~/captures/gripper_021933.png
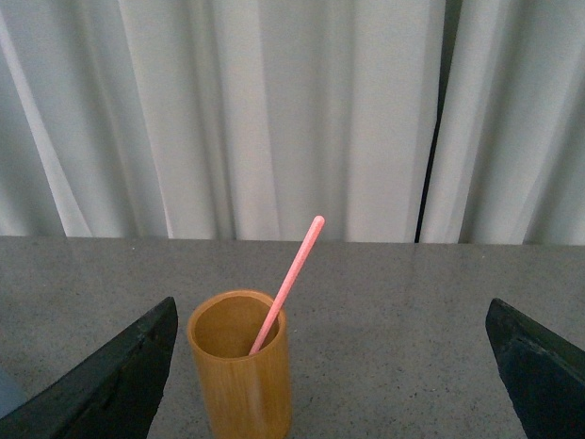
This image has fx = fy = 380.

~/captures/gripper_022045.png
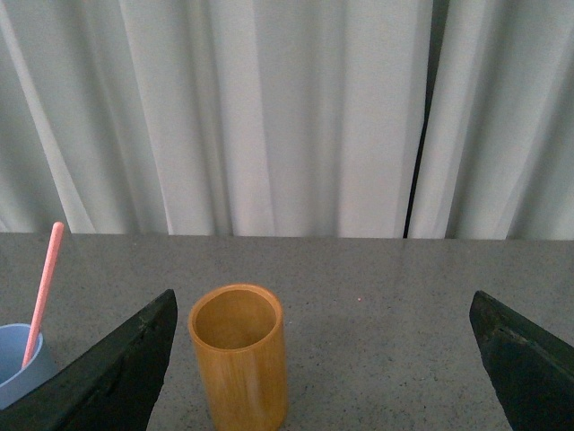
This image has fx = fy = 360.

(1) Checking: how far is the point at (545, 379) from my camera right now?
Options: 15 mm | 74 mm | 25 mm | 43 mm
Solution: 74 mm
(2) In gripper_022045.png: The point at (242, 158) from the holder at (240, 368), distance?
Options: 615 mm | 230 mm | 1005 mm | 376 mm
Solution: 376 mm
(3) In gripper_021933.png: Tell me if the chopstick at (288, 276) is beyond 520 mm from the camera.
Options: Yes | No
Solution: No
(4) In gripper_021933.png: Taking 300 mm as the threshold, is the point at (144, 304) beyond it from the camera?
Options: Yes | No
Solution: Yes
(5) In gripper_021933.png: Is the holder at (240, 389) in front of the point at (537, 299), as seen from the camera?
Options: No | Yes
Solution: Yes
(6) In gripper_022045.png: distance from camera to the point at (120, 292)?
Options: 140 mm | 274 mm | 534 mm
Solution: 534 mm
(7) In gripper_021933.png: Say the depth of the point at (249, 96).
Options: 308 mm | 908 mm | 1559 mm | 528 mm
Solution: 528 mm
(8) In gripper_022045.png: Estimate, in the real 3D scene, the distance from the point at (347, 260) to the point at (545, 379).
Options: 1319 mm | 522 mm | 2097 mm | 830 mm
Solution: 522 mm
